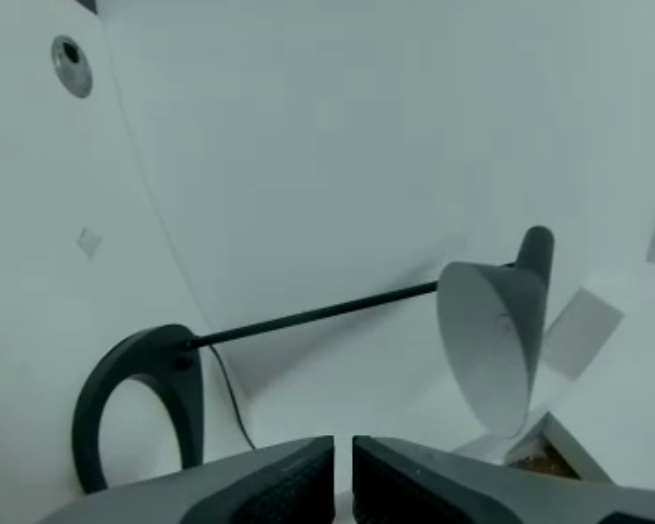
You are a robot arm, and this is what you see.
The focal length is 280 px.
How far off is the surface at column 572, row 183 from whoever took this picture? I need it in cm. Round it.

Roughly 43 cm from the viewpoint.

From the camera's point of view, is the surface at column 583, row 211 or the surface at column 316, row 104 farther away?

the surface at column 583, row 211

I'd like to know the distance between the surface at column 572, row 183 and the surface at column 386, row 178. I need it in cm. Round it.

The distance is about 40 cm.

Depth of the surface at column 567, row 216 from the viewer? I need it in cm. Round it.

Estimated at 46 cm.

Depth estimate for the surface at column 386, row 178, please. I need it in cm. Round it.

Roughly 37 cm from the viewpoint.

